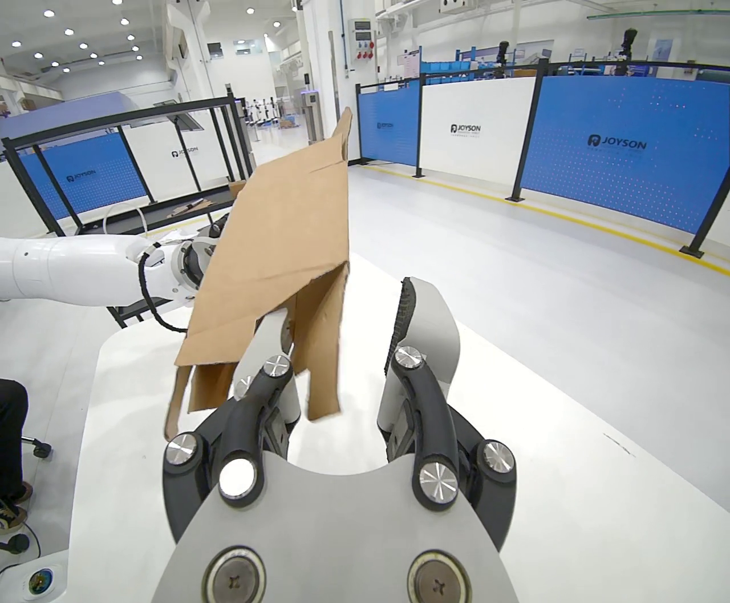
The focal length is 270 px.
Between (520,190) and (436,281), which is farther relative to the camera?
(520,190)

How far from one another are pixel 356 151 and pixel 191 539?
15.314 ft

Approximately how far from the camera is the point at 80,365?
145.0 centimetres

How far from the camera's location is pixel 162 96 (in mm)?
4514

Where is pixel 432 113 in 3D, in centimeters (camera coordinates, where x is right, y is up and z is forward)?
(98.5, 207.6, 297.7)

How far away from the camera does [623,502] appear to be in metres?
0.238

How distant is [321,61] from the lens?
11.668ft

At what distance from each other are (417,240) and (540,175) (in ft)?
4.600

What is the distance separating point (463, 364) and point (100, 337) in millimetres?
2062

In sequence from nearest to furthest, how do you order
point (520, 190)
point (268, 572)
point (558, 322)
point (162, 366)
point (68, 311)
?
point (268, 572), point (162, 366), point (558, 322), point (68, 311), point (520, 190)

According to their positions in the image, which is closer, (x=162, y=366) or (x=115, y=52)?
(x=162, y=366)

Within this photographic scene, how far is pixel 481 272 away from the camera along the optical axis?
1.629 meters

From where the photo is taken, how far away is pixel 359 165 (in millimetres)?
4190

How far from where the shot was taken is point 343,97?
371.1cm

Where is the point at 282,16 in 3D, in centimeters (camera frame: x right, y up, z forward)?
(-104.0, 475.3, 433.5)

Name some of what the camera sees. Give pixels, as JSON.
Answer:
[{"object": "carton", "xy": [279, 245]}]

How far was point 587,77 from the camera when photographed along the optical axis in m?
1.747

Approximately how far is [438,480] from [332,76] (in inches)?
184.68
